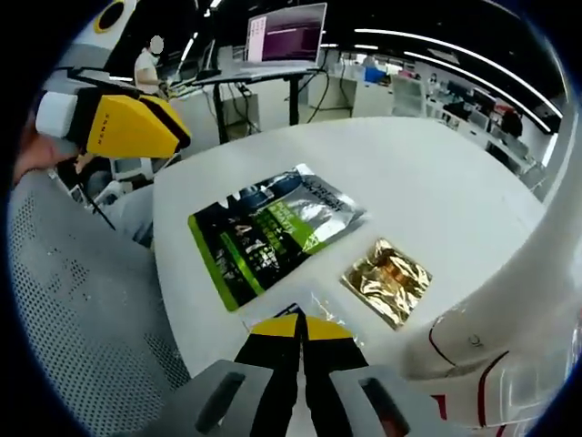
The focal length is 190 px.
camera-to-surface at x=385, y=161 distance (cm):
28.3
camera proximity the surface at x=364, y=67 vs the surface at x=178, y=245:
surface at x=178, y=245
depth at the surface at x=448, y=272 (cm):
14.7
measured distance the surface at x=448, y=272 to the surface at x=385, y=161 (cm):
20.5
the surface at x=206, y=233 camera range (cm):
17.1
